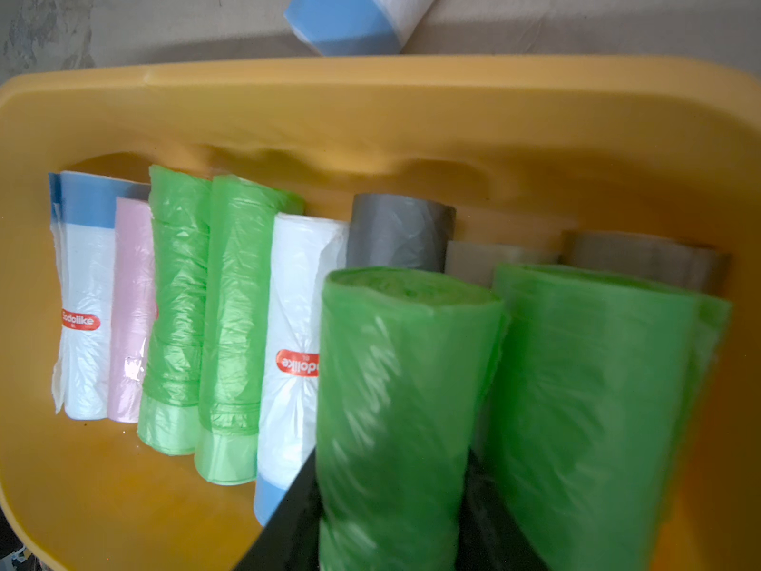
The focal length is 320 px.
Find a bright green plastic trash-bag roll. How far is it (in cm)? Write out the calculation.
Position in the image: (248, 205)
Edges: (239, 483), (258, 184)
Size in pixels = sqrt((258 - 239)**2 + (483 - 184)**2) = 300 px
Actual size ~ 14.8 cm
Depth = focal length * actual size / size in pixels = 320 * 14.8 / 300 = 15.8 cm
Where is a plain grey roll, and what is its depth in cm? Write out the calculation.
Position in the image: (400, 234)
Edges: (350, 230), (451, 236)
Size in pixels = sqrt((451 - 350)**2 + (236 - 230)**2) = 101 px
Actual size ~ 4.3 cm
Depth = focal length * actual size / size in pixels = 320 * 4.3 / 101 = 13.6 cm
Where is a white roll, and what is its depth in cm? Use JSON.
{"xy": [308, 241], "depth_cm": 14.0}
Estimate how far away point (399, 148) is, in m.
0.144
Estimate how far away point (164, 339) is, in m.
0.180
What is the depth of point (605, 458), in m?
0.073
